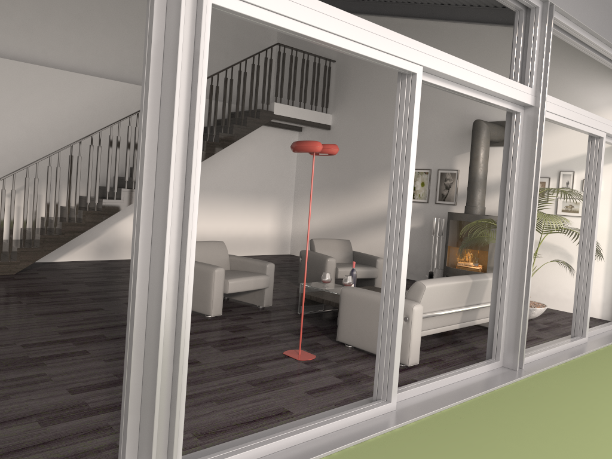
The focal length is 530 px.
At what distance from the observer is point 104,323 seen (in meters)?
5.03

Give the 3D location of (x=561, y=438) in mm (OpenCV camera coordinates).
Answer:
(1544, 1390, 3201)

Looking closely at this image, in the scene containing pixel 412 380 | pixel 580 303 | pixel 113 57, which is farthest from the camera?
pixel 113 57

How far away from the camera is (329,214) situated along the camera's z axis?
1075cm

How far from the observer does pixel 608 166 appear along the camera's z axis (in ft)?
22.8

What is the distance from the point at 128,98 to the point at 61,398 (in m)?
6.65

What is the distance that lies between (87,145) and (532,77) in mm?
6852

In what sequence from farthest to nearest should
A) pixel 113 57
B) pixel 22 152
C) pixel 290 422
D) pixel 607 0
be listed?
pixel 113 57
pixel 22 152
pixel 607 0
pixel 290 422

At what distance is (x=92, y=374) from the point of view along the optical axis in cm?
370

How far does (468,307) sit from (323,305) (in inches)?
73.2

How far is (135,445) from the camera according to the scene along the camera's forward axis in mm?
2296

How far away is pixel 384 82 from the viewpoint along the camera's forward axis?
9806mm

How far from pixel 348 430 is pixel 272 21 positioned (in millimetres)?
2273

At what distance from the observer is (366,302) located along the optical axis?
15.2ft

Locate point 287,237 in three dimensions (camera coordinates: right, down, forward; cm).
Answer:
(-41, 62, 1155)

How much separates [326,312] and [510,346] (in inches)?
89.5

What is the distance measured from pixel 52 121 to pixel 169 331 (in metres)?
7.05

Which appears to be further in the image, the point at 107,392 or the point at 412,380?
the point at 412,380

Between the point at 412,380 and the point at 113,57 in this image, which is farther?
the point at 113,57

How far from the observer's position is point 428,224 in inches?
354

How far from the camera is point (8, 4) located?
8.56m

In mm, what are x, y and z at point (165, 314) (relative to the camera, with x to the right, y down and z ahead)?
(-598, 451, 2260)

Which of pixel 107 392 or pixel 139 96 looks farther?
pixel 139 96
